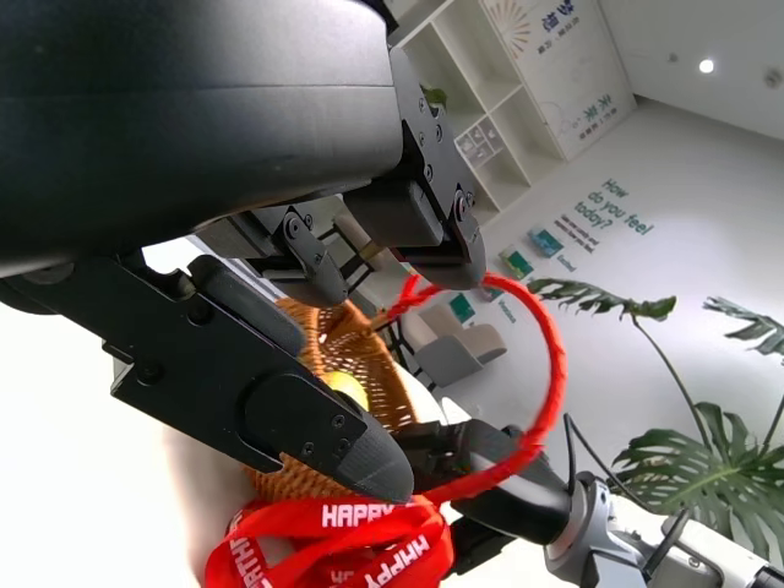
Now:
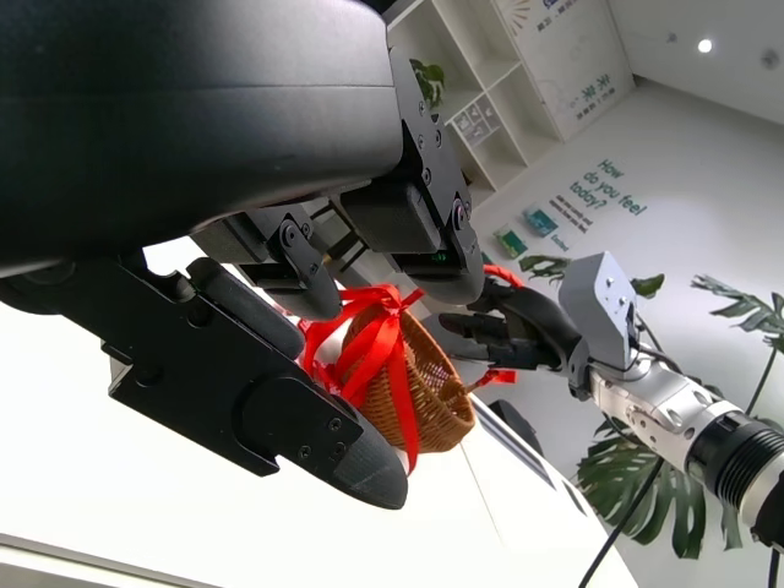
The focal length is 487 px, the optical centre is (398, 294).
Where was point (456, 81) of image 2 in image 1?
[458, 104]
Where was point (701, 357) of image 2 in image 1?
[716, 380]
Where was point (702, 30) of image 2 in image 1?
[704, 50]
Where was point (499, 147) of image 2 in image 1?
[502, 168]
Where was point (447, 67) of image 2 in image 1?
[449, 91]
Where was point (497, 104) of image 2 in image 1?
[500, 126]
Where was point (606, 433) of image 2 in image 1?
[624, 464]
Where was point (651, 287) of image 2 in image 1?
[662, 309]
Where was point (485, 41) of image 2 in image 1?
[486, 64]
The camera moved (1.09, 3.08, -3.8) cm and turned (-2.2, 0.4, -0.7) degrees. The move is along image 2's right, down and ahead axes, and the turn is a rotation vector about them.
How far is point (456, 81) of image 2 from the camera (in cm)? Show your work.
Match in image 1: (458, 104)
Lens distortion: small
Corrected for the turn = (458, 104) rotated by (2.2, -0.4, 0.7) degrees = (458, 83)
Shift in x = 458 - 456 = 2 px, too small to triangulate
Estimated depth ~ 416.0 cm
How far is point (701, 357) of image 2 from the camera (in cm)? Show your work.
Match in image 1: (716, 380)
Lens distortion: small
Corrected for the turn = (716, 380) rotated by (2.2, -0.4, 0.7) degrees = (708, 364)
Shift in x = 708 - 701 = 7 px, too small to triangulate
Estimated depth ~ 259.7 cm
